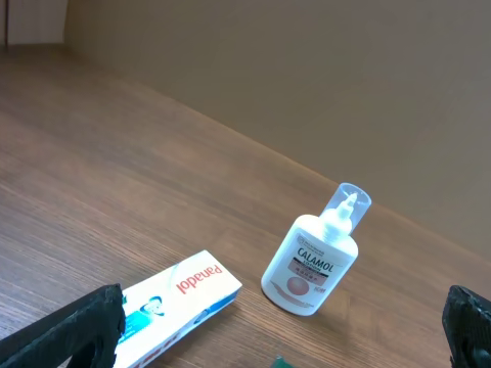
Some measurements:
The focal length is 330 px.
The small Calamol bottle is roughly 0.061 meters across.
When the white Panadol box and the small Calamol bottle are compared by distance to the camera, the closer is the white Panadol box.
